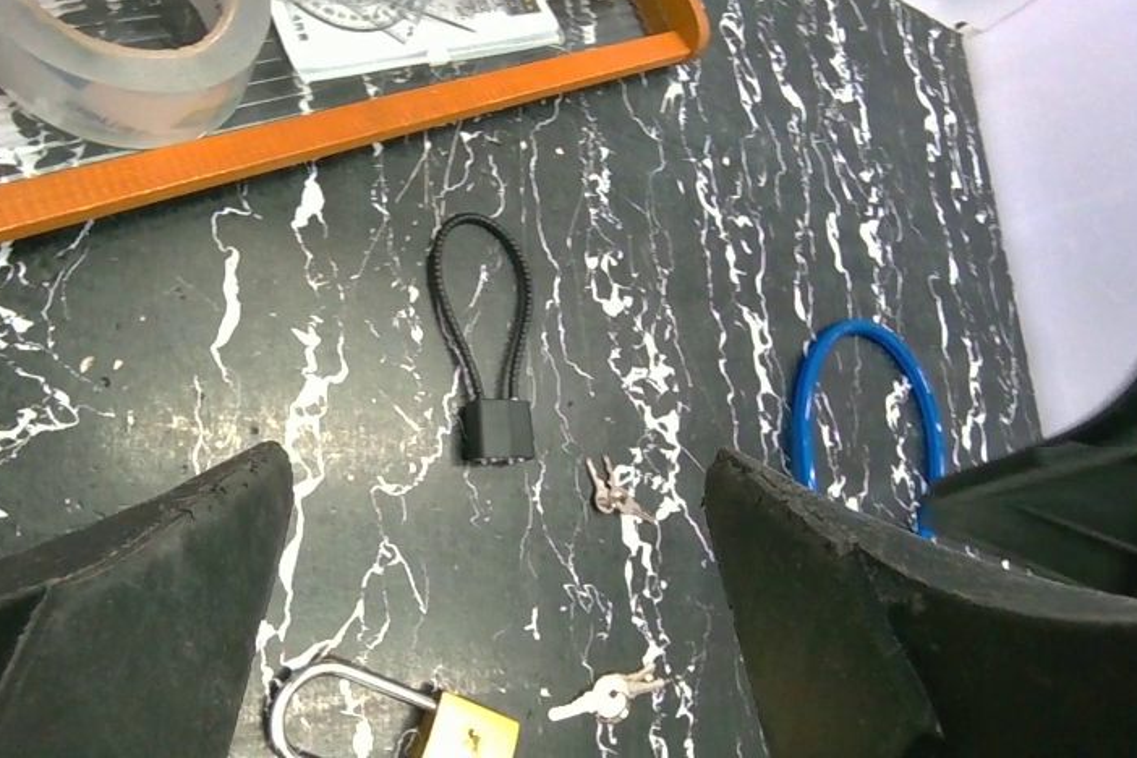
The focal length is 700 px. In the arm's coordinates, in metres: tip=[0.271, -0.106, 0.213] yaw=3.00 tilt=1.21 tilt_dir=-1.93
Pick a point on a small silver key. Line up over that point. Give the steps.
Small silver key: pixel (613, 499)
Spot straight below the gripper: (278, 515)
Offset right in the picture ~ 0.187 m
Offset up in the picture ~ 0.016 m
Picture right, in the arm's axes = (cos(yaw), sin(yaw)) = (cos(3.00), sin(3.00)) = (-0.990, 0.141)
Picture up, in the arm's axes = (-sin(yaw), cos(yaw)) = (-0.141, -0.990)
Move = offset right * picture right + offset up * picture up = 0.187 * (-0.990, 0.141) + 0.016 * (-0.141, -0.990) = (-0.187, 0.011) m
Target = tip + move = (0.271, -0.106) + (-0.187, 0.011) = (0.084, -0.095) m
Distance to move = sqrt((-0.187)**2 + 0.011**2) = 0.187 m
Lined up before the move (within 0.02 m)? 0.187 >= 0.02, so no
